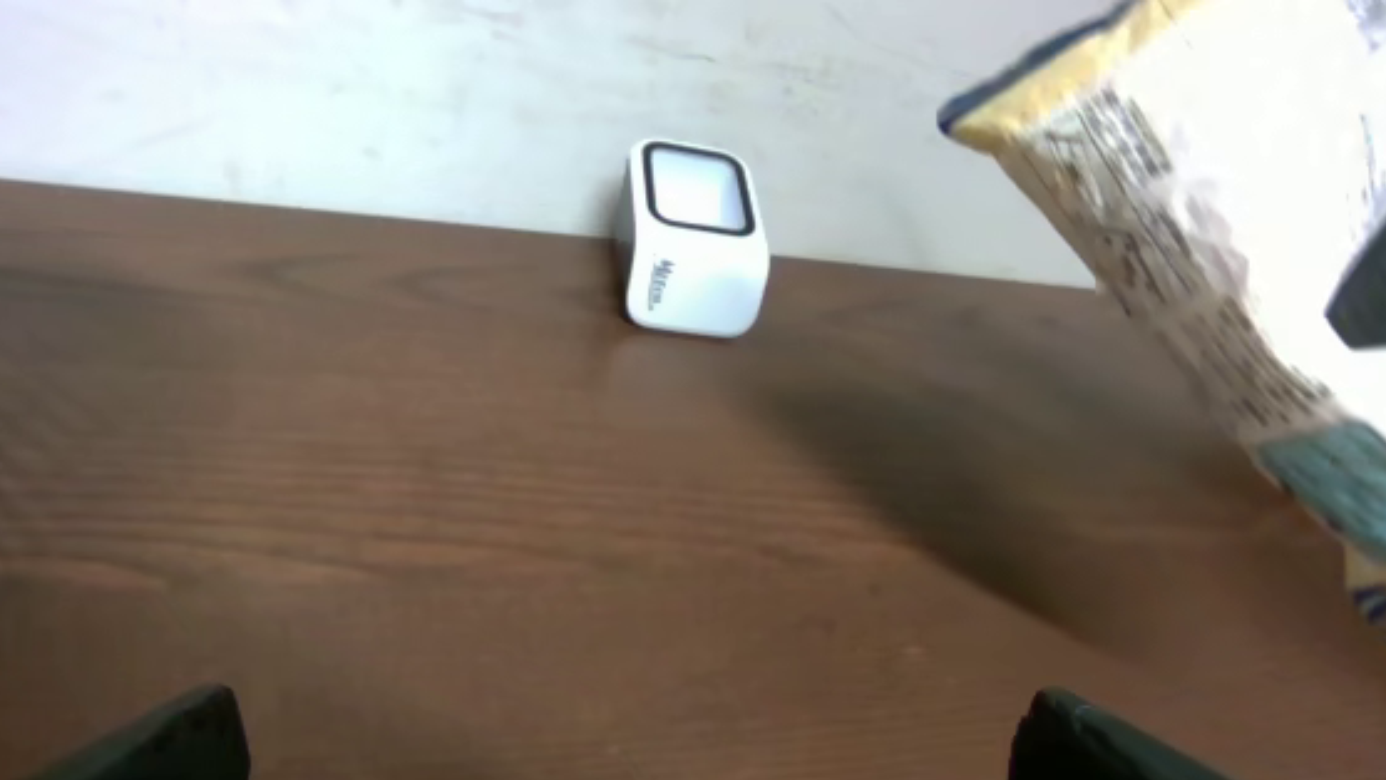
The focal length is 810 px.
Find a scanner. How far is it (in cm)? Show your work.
Pixel: (694, 239)
Edges: (623, 230), (768, 248)
Span in the image = sqrt((768 - 623)^2 + (248 - 230)^2) = 146 px
Real span: about 9.1 cm
Distance from the camera = focal length * real span / span in the image = 810 * 9.1 / 146 = 50.5 cm
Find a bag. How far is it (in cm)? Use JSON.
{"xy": [1215, 249], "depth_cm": 22.4}
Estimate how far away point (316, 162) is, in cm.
53.7
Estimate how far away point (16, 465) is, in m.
0.314
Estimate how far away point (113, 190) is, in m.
0.513
